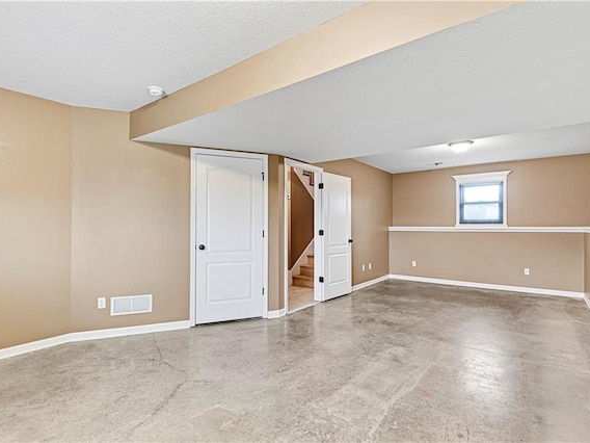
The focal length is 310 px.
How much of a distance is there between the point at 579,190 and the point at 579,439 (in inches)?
194

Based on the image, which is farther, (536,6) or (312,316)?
(312,316)

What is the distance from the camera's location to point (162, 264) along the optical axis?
373 cm

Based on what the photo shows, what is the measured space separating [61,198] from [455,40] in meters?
3.75

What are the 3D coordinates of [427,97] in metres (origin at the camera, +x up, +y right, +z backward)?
(0.94, 1.01, -2.29)

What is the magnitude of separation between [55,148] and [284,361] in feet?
10.3

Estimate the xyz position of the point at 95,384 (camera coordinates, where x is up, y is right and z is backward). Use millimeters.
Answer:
(-1256, -1539, -2463)

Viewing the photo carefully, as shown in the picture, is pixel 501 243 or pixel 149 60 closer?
pixel 149 60

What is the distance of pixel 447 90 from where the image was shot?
2.17 metres

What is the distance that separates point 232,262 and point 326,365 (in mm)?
1867

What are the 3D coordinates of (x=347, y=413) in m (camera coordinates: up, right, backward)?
(-1.25, 0.35, -2.00)

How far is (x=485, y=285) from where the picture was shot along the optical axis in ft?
19.3

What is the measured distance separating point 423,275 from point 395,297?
6.11 ft

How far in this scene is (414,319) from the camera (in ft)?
13.0

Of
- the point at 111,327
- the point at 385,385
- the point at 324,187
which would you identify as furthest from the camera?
the point at 324,187

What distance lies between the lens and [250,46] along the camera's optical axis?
2166 mm

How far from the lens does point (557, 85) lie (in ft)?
6.68

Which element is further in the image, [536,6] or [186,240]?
[186,240]

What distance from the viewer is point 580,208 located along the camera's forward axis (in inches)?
197

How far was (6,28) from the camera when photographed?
6.74 ft

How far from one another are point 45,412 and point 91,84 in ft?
8.46

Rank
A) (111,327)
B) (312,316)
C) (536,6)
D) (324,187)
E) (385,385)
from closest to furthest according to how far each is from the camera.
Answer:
(536,6) < (385,385) < (111,327) < (312,316) < (324,187)

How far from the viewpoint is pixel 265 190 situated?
4.19 meters
